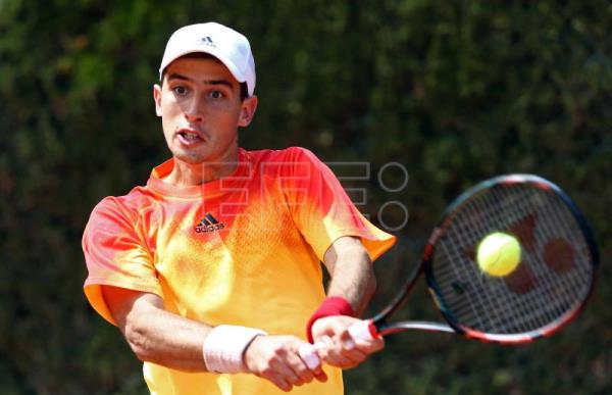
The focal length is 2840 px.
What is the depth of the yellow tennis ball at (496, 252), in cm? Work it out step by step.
Edge pixels: (476, 254), (522, 254)
True size ≈ 10.7 cm
Size in the image = 522 − 476 = 46 px
Depth = focal length × true size ÷ size in the image = 2840 × 10.7 ÷ 46 = 660.6 cm
